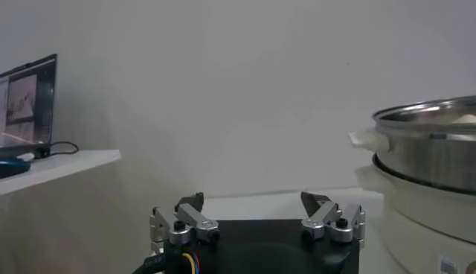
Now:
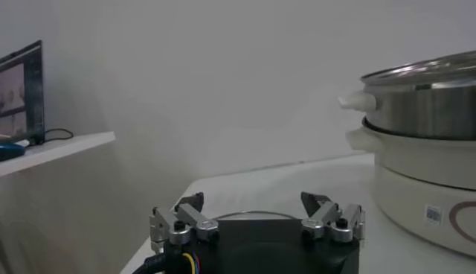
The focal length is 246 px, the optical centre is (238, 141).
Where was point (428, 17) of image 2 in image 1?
[438, 55]
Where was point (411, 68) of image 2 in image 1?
[424, 106]
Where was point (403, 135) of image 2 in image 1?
[416, 182]
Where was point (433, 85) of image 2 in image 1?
[448, 136]
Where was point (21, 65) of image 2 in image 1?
[34, 76]
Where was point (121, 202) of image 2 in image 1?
[120, 218]
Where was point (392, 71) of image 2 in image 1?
[405, 108]
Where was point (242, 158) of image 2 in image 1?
[245, 182]
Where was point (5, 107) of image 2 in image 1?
[13, 115]
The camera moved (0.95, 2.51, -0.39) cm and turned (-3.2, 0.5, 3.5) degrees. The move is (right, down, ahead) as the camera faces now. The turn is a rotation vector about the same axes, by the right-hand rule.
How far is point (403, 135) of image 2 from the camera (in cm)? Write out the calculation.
In image 1: (416, 182)
Lens distortion: small
Without the rotation = (416, 182) rotated by (3.2, -0.5, -3.5) degrees = (413, 157)
Parallax in y = 157 - 135 = 22 px
Pixels from centre = 157 - 141 = 16 px
Depth = (focal length * move down - pixels from centre * move ahead) / parallax = (246 * 2.51 - 16 * (-0.39)) / 22 = (617.46 - (-6.24)) / 22 = 623.7 / 22 = 28.4 cm
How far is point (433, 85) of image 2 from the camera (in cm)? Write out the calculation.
In image 1: (448, 136)
Lens distortion: small
Without the rotation = (448, 136) rotated by (3.2, -0.5, -3.5) degrees = (444, 110)
Parallax in y = 110 - 85 = 25 px
Pixels from centre = 110 - 141 = -31 px
Depth = (focal length * move down - pixels from centre * move ahead) / parallax = (246 * 2.51 - (-31) * (-0.39)) / 25 = (617.46 - 12.09) / 25 = 605.37 / 25 = 24.2 cm
